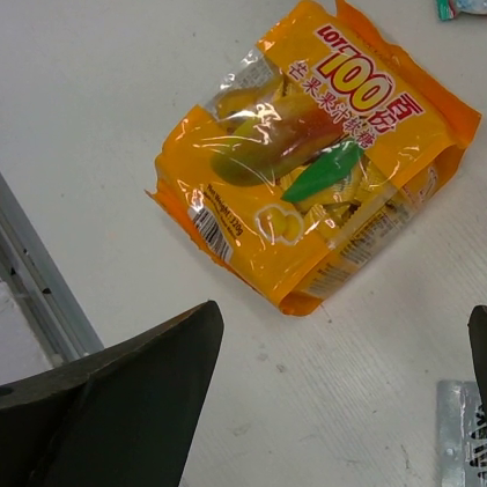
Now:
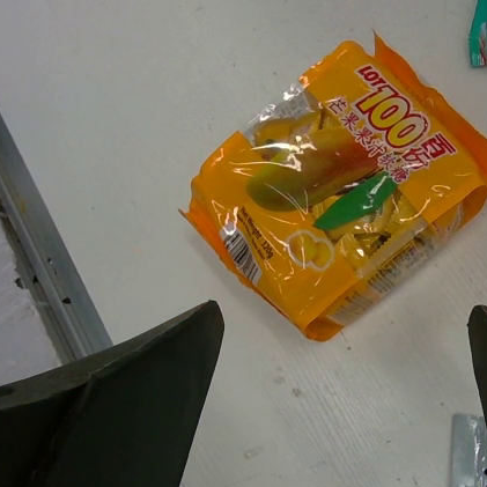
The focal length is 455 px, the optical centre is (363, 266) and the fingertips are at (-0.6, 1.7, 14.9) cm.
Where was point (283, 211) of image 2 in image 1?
[250, 185]
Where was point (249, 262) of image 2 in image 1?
[220, 240]
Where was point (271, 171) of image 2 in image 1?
[234, 145]
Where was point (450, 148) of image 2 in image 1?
[417, 108]
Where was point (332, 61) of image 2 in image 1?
[290, 23]
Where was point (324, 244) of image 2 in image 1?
[293, 217]
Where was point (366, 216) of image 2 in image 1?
[335, 185]
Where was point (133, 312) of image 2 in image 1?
[113, 299]
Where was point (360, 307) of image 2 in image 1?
[336, 279]
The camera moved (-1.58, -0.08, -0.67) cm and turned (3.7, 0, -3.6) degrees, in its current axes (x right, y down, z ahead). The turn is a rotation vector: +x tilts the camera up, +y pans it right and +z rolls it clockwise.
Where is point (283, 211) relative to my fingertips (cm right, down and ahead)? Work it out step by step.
Same point in image 1: (250, 185)
Lens distortion: small
Without the rotation = (250, 185) rotated by (-3.7, 0, 3.6) degrees = (255, 208)
Shift in x = 255 - 283 = -28 px
Pixels from centre = 255 - 363 = -108 px
Depth = (focal length * move right - pixels from centre * move ahead) / shift = (455 * (-1.58) - (-108) * (-0.67)) / (-28) = (-718.9 - 72.36) / (-28) = -791.26 / (-28) = 28.3 cm
Right of the camera = (x - centre x) * depth / focal length = (283 - 363) * 28.3 / 455 = -5.0 cm
Down from the camera = (y - centre y) * depth / focal length = (211 - 266) * 28.3 / 455 = -3.4 cm
From the fingertips = (right, down, depth) - fingertips = (-5.0, -3.4, 28.3) - (-0.6, 1.7, 14.9) = (-4.4, -5.1, 13.4) cm
Between the fingers? no
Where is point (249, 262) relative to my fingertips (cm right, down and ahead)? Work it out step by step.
Same point in image 1: (220, 240)
Lens distortion: small
Without the rotation = (220, 240) rotated by (-3.7, 0, 3.6) degrees = (221, 260)
Shift in x = 221 - 249 = -28 px
Pixels from centre = 221 - 363 = -142 px
Depth = (focal length * move right - pixels from centre * move ahead) / shift = (455 * (-1.58) - (-142) * (-0.67)) / (-28) = (-718.9 - 95.14) / (-28) = -814.04 / (-28) = 29.1 cm
Right of the camera = (x - centre x) * depth / focal length = (249 - 363) * 29.1 / 455 = -7.3 cm
Down from the camera = (y - centre y) * depth / focal length = (262 - 266) * 29.1 / 455 = -0.3 cm
From the fingertips = (right, down, depth) - fingertips = (-7.3, -0.3, 29.1) - (-0.6, 1.7, 14.9) = (-6.7, -2.0, 14.2) cm
Between the fingers? no
